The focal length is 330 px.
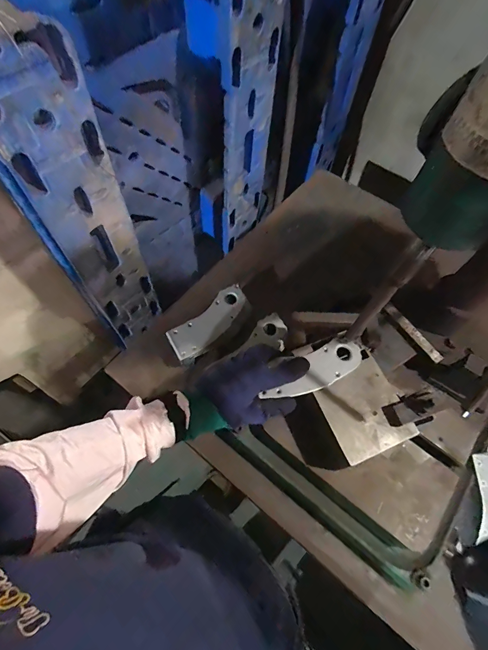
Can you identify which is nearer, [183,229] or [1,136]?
[1,136]

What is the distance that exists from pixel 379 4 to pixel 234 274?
0.767m

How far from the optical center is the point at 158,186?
32.60 inches

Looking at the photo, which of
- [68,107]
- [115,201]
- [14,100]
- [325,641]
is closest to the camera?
[14,100]

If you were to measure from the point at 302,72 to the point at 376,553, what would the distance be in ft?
3.679

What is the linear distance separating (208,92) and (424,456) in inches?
33.33

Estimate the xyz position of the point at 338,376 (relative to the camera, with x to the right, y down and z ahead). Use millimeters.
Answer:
(142, 77, 501)

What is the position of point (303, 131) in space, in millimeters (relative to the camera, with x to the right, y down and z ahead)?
(188, -607, 1050)

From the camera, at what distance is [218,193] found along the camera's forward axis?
100.4 centimetres

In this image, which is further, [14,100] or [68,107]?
[68,107]

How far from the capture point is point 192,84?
71.7 centimetres

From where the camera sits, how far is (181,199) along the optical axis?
3.038 ft

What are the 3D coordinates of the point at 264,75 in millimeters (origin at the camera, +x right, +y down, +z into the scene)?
(41, -513, 687)

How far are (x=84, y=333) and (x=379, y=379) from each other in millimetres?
918

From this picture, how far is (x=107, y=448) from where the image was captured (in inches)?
14.66

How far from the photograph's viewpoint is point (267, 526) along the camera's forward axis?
1.143m

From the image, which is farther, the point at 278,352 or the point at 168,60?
the point at 168,60

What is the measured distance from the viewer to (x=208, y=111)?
2.569 ft

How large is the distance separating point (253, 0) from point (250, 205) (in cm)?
46.1

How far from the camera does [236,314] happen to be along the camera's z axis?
653mm

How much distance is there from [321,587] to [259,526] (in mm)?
248

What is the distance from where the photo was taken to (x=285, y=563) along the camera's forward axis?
1.109 metres

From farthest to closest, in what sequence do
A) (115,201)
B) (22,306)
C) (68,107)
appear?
(22,306), (115,201), (68,107)
